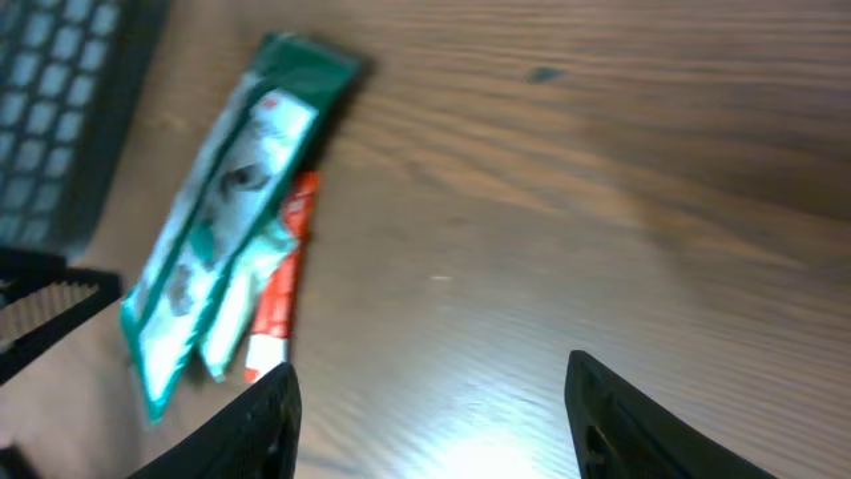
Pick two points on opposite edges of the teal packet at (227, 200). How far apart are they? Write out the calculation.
Real size ≈ 29.4 cm
Edges: (135, 365), (316, 43)
Size in the image = √((316 - 135)² + (365 - 43)²) = 369 px
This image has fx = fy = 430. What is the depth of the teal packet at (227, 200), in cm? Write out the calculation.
Distance = focal length × real size / size in the image = 430 × 29.4 / 369 = 34.3 cm
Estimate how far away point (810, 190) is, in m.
0.181
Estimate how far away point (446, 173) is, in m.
0.267
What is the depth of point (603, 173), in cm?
22.3
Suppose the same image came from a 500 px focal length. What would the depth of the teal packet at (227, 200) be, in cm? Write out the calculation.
Distance = focal length × real size / size in the image = 500 × 29.4 / 369 = 39.8 cm
